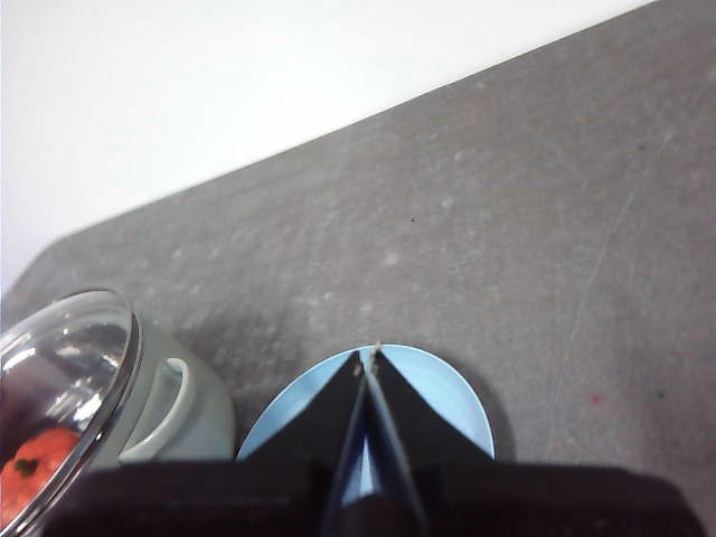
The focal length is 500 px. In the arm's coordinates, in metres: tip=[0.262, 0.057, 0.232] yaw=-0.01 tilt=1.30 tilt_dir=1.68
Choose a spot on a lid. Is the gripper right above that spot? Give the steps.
Lid: at (60, 382)
Spot straight below the gripper: below the picture
Error right in the picture ~ -0.345 m
Error up in the picture ~ 0.201 m
Picture right, in the arm's axes = (cos(yaw), sin(yaw)) = (cos(-0.01), sin(-0.01)) = (1.000, -0.010)
Picture up, in the arm's axes = (-sin(yaw), cos(yaw)) = (0.010, 1.000)
Move = error right * picture right + error up * picture up = -0.345 * (1.000, -0.010) + 0.201 * (0.010, 1.000) = (-0.343, 0.204) m
New position = tip + move = (0.262, 0.057) + (-0.343, 0.204) = (-0.081, 0.261) m
Length of the move = sqrt((-0.343)**2 + 0.204**2) = 0.399 m
Lined up (within 0.02 m)? 0.399 >= 0.02, so no
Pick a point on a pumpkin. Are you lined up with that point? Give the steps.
Pumpkin: at (31, 470)
Spot straight below the gripper: below the picture
Error right in the picture ~ -0.309 m
Error up in the picture ~ 0.105 m
Picture right, in the arm's axes = (cos(yaw), sin(yaw)) = (cos(-0.01), sin(-0.01)) = (1.000, -0.010)
Picture up, in the arm's axes = (-sin(yaw), cos(yaw)) = (0.010, 1.000)
Move = error right * picture right + error up * picture up = -0.309 * (1.000, -0.010) + 0.105 * (0.010, 1.000) = (-0.308, 0.108) m
New position = tip + move = (0.262, 0.057) + (-0.308, 0.108) = (-0.046, 0.165) m
Length of the move = sqrt((-0.308)**2 + 0.108**2) = 0.326 m
Lined up (within 0.02 m)? 0.326 >= 0.02, so no
